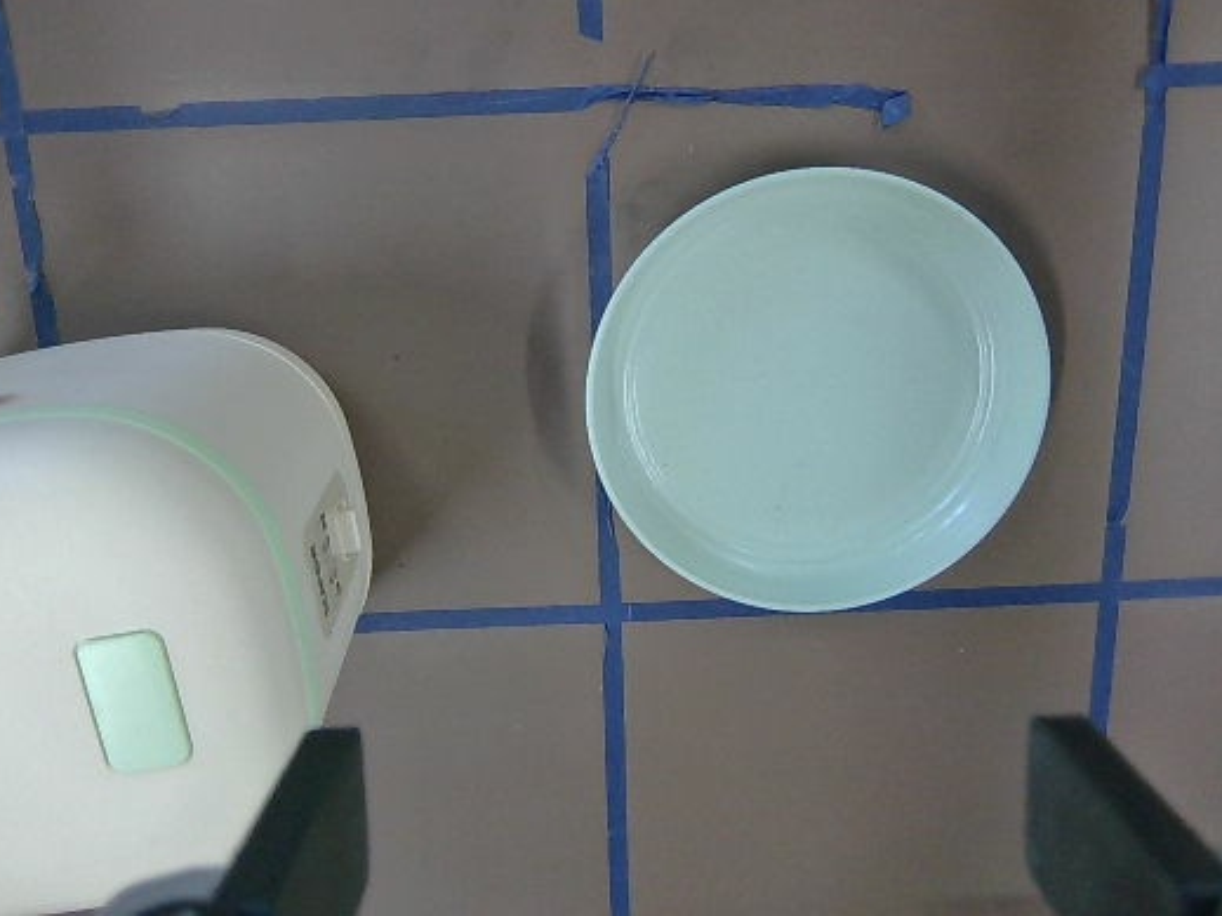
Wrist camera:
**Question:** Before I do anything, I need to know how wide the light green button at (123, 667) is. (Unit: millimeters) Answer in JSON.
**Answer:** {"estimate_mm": 27}

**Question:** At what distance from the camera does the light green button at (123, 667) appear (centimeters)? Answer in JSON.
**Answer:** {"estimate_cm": 31.8}

